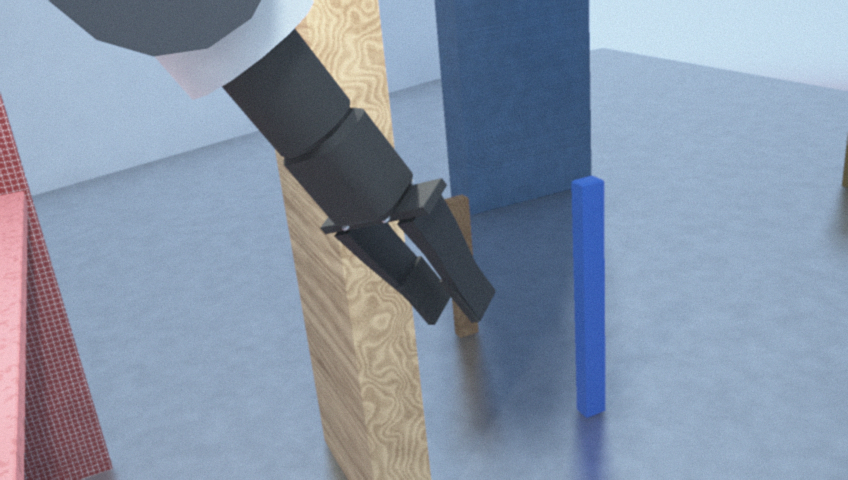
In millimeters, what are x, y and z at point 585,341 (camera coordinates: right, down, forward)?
(357, 225, 1764)

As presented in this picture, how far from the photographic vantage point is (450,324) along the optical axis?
2319 millimetres

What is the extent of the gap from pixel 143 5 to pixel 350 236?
0.179m

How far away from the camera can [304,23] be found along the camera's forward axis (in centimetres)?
118.8

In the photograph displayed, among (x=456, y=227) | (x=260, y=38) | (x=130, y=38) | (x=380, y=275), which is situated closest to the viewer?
(x=130, y=38)

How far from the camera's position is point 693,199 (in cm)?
304.7

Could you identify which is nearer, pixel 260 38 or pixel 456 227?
pixel 260 38

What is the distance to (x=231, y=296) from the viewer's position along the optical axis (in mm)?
2634

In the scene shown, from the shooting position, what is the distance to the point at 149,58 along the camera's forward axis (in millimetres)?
4161

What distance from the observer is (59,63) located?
3.861 m

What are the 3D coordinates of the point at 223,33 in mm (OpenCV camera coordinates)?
(-87, -90, 346)

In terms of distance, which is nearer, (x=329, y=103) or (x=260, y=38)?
(x=260, y=38)

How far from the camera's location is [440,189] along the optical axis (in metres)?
0.428

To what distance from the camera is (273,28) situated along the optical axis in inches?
14.54

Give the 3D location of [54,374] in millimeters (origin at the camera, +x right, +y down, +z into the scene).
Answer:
(-793, 289, 1711)

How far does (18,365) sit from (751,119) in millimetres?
3772

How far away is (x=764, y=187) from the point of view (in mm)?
3094

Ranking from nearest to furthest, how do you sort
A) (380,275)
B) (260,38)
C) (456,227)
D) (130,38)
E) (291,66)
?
(130,38)
(260,38)
(291,66)
(456,227)
(380,275)

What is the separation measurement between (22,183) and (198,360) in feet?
2.769

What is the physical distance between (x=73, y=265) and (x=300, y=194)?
1.899 metres

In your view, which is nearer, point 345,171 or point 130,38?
point 130,38

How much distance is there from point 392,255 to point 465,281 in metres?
0.050

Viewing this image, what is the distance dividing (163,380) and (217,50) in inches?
77.71
